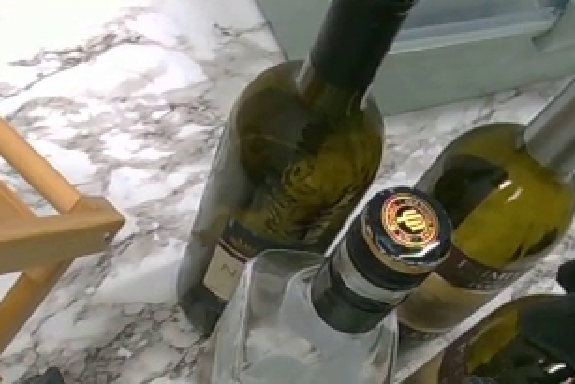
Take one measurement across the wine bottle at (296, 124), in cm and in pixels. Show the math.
Actual size ≈ 7.0 cm
Edge pixels: (239, 96), (378, 165)
Apparent size = sqrt((378 - 239)^2 + (165 - 96)^2) = 155 px
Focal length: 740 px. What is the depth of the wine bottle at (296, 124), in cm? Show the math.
Distance from the camera = focal length * actual size / apparent size = 740 * 7.0 / 155 = 33.4 cm
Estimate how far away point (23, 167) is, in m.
0.321
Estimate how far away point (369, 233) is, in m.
0.217
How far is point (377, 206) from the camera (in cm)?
22.1
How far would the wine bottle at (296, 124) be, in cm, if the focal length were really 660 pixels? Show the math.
Distance from the camera = focal length * actual size / apparent size = 660 * 7.0 / 155 = 29.8 cm
